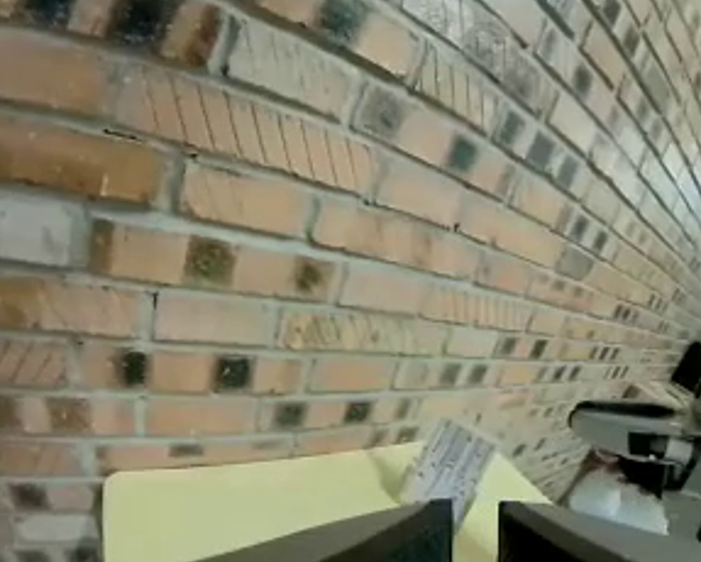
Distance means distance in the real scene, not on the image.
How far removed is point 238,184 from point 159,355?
18.2cm

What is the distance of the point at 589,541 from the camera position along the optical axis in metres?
0.057

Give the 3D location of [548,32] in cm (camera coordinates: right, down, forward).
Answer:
(22.0, -32.0, 37.5)

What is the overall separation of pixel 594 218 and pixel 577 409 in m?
0.422

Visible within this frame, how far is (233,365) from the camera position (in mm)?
404

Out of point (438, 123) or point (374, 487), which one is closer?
point (438, 123)

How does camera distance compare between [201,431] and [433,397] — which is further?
[433,397]

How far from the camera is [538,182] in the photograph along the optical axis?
0.469 metres

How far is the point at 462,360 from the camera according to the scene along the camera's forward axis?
1.814ft

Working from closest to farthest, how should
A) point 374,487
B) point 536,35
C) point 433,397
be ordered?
point 536,35, point 374,487, point 433,397

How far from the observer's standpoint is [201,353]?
15.15 inches

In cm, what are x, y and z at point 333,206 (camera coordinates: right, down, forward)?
(-1.8, -7.4, 38.0)

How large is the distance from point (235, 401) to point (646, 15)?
812 millimetres

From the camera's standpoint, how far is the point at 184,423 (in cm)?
40.4

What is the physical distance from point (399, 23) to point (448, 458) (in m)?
0.493

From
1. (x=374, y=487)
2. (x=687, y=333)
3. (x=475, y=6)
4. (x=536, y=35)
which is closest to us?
(x=475, y=6)

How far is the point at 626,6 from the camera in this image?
1.274 feet

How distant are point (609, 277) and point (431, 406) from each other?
0.473m

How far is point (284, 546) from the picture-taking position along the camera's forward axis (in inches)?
2.96

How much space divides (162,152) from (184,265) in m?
0.099

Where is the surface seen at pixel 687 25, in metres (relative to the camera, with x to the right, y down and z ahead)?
(0.576, -0.522, 0.440)

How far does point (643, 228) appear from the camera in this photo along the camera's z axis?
63.2 centimetres

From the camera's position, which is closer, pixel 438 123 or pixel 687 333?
pixel 438 123
